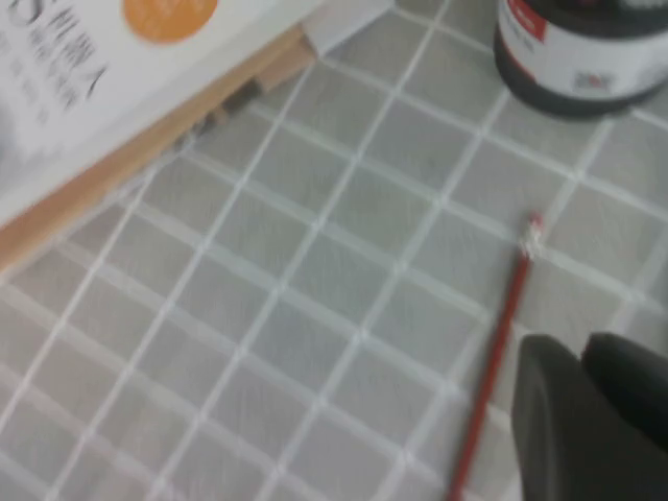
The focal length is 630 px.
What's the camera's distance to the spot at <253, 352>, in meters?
0.318 meters
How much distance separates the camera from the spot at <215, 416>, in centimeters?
31.7 centimeters
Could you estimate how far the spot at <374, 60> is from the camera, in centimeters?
32.6 centimeters
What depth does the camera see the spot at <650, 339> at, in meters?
0.279 meters
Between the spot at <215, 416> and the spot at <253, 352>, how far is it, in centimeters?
3.7 centimeters
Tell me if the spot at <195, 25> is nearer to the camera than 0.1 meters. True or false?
false
